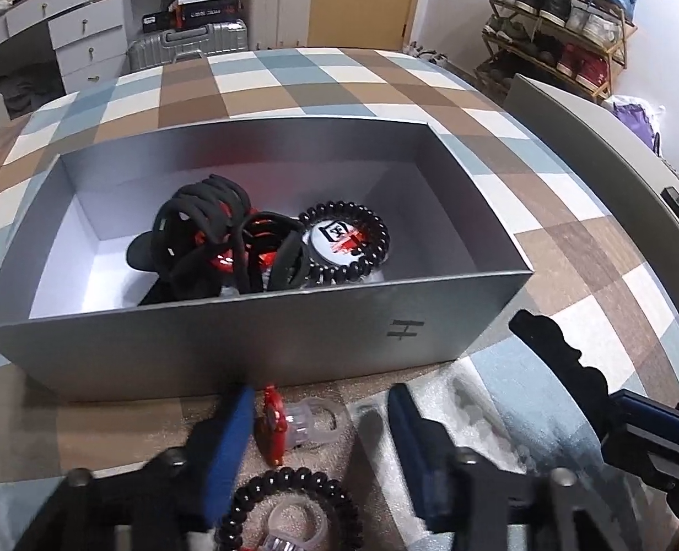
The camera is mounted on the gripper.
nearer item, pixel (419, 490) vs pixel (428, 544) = pixel (419, 490)
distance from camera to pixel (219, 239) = 10.8 cm
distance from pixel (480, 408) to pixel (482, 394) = 0.7 cm
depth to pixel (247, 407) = 10.4 cm
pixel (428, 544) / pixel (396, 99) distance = 37.0 cm
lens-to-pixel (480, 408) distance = 13.3 cm
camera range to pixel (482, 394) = 13.7 cm
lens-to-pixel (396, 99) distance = 32.4 cm
